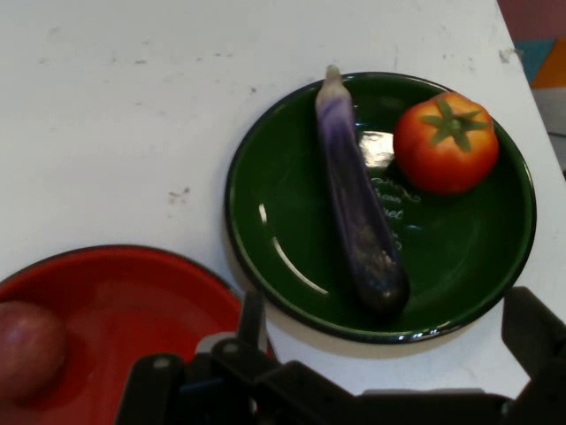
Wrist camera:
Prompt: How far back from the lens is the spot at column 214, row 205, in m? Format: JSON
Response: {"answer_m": 0.432}

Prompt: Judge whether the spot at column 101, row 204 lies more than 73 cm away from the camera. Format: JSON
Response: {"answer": false}

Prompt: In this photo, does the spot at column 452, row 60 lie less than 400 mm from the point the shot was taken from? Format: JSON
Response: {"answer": false}

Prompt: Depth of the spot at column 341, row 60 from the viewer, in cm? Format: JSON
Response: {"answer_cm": 49.6}

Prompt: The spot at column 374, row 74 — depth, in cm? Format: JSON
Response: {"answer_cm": 44.4}

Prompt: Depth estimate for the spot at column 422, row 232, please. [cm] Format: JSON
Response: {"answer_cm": 41.0}

